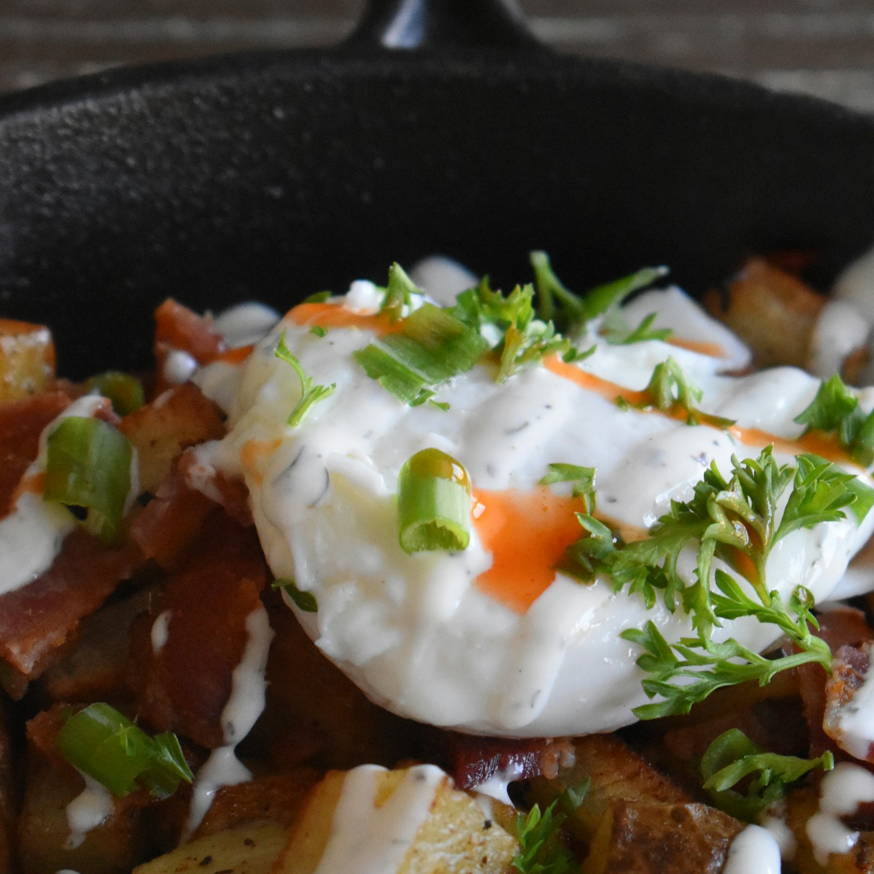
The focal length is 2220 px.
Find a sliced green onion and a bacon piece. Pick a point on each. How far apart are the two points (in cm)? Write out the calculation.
Sliced green onion: pixel (122, 752), depth ≈ 23.0 cm
Bacon piece: pixel (198, 635), depth ≈ 23.4 cm
Gap across the image ≈ 1.4 cm
Depth gap = 23.4 − 23.0 = 0.4 cm
Total distance = √(gap across the image² + depth gap²) = √(1.4² + 0.4²) = 1.5 cm
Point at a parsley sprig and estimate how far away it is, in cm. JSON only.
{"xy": [714, 589], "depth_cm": 22.9}
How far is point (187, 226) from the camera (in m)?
0.283
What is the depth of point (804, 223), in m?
0.286
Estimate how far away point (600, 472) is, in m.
0.237
